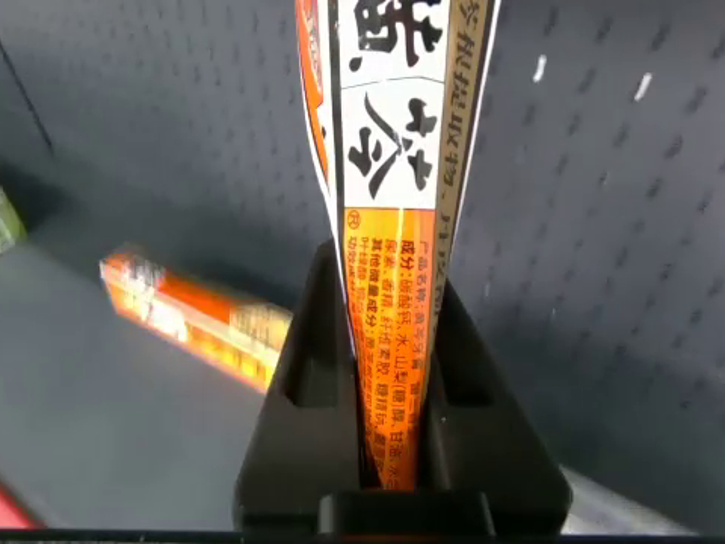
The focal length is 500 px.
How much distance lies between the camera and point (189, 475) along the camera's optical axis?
343 mm

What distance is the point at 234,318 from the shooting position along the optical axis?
371mm

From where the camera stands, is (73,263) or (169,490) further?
(73,263)

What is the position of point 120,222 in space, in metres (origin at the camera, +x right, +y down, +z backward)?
(-0.265, -0.054, -0.525)

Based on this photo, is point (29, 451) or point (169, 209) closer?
point (29, 451)

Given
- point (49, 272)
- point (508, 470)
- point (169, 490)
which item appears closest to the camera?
point (508, 470)

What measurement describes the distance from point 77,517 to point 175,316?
0.498 ft

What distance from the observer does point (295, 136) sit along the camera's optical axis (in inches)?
16.48

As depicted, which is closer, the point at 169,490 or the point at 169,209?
the point at 169,490

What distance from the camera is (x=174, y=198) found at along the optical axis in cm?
55.2

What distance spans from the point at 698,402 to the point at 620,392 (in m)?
0.05

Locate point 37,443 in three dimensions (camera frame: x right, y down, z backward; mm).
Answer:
(-243, 128, -355)

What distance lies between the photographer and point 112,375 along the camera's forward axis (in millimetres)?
399

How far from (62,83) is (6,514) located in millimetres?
456

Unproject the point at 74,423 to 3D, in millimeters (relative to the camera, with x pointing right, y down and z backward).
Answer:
(-221, 116, -367)

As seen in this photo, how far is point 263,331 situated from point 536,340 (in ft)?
0.69

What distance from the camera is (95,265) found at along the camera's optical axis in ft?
1.58

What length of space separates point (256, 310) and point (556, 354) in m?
0.23

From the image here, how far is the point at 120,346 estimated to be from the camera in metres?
0.42

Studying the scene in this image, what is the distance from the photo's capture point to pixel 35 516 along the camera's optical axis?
319 millimetres

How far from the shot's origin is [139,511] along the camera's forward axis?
12.69 inches

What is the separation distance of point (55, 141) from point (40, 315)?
302 mm

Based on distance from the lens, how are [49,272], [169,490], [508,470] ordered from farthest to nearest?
[49,272], [169,490], [508,470]
